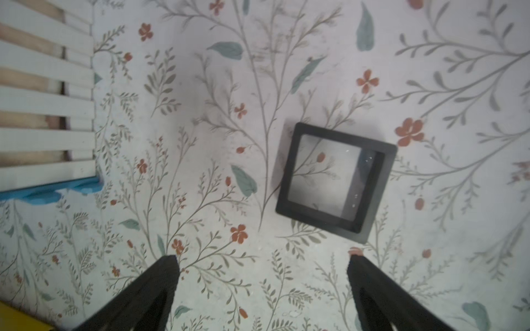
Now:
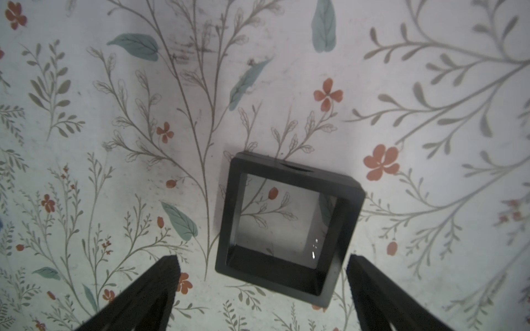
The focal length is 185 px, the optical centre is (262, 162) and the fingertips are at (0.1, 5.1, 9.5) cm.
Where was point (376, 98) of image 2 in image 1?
[404, 83]
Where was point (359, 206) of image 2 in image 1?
[391, 165]
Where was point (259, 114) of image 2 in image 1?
[313, 96]
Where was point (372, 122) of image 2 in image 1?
[401, 101]
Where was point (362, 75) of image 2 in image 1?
[393, 66]
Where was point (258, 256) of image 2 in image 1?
[306, 208]
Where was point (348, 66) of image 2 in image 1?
[383, 60]
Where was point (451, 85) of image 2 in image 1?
[464, 72]
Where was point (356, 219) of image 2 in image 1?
[387, 177]
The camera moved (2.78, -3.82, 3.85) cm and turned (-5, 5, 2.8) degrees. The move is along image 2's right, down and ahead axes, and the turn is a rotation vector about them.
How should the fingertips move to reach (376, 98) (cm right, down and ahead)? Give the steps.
In image 1: (404, 83)
Lens distortion: small, but non-square pixels can throw off triangulation
Estimated depth ≈ 9.9 cm
Right of the camera ≈ 6.1 cm
Down from the camera ≈ -3.2 cm
Offset = (right, down, depth) - fingertips = (6.1, -3.2, 9.9) - (0.1, 5.1, 9.5) = (6.0, -8.3, 0.4) cm
Between the fingers? no
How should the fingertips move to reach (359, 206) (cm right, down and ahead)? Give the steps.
In image 1: (391, 165)
Lens distortion: small
With the camera's turn undone = (391, 165) rotated by (5, -5, -2.8) degrees = (368, 143)
Shift in y = 143 - 206 = -63 px
Pixels from centre = 143 - 162 = -19 px
Depth = (focal length * move down - pixels from centre * move ahead) / shift = (185 * (-3.82) - (-19) * 3.85) / (-63) = (-706.7 - (-73.15)) / (-63) = -633.55 / (-63) = 10.1 cm
Right of the camera ≈ 5.3 cm
Down from the camera ≈ 2.2 cm
Offset = (right, down, depth) - fingertips = (5.3, 2.2, 10.1) - (0.1, 5.1, 9.5) = (5.2, -2.9, 0.6) cm
Between the fingers? no
